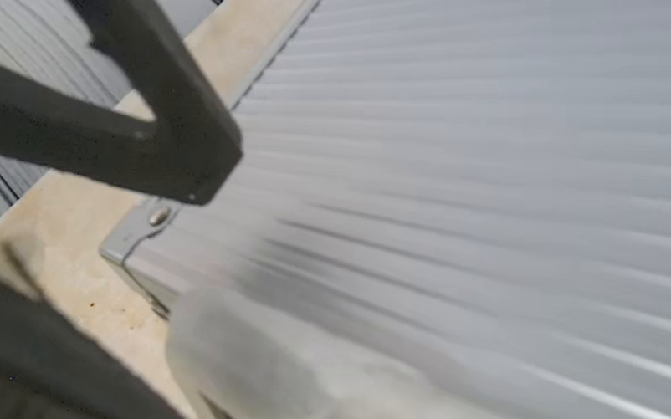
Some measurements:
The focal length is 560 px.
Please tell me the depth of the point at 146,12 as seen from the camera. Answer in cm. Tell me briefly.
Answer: 9.5 centimeters from the camera.
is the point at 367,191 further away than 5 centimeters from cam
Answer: yes
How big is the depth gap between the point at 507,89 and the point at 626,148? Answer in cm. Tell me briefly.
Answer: Roughly 2.4 centimeters farther from the camera.
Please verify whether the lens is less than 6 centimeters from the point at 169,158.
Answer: no
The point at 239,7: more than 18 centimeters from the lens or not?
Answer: yes
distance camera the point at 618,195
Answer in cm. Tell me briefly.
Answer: 8.9 centimeters, roughly.
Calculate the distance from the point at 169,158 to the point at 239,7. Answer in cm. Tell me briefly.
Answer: Somewhere around 32.4 centimeters.
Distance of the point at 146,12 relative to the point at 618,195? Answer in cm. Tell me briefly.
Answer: I get 7.6 centimeters.
